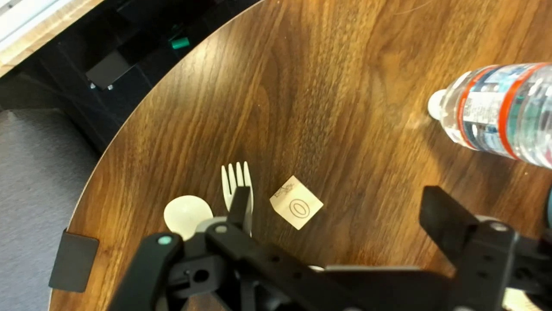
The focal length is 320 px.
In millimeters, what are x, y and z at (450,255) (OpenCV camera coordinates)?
(73, 41, 134)

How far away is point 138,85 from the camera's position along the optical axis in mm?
1029

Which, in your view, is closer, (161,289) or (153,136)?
(161,289)

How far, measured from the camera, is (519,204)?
337mm

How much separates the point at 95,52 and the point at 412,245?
3.484ft

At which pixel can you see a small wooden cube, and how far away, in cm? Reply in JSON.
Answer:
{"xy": [298, 203], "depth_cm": 25.7}

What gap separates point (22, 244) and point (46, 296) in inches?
6.70

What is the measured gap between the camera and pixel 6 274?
2.856 feet

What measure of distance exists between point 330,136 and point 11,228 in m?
0.97

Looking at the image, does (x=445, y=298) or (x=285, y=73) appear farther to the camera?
(x=285, y=73)

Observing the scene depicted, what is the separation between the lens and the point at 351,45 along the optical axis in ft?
0.85

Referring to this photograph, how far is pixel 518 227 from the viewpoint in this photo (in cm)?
34.4

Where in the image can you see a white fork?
(235, 181)

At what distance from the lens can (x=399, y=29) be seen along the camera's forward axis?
0.867 ft

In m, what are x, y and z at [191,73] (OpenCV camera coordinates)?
(-0.067, -0.065, 0.244)

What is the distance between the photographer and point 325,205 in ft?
0.96

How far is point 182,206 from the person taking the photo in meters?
0.26

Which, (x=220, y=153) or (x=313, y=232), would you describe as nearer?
(x=220, y=153)

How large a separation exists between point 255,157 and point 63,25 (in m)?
0.38
